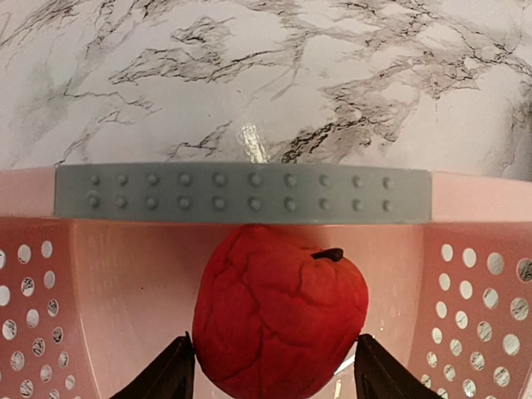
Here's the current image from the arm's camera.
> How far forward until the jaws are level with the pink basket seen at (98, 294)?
3.1 centimetres.
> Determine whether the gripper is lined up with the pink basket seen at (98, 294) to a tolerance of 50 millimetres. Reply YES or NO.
NO.
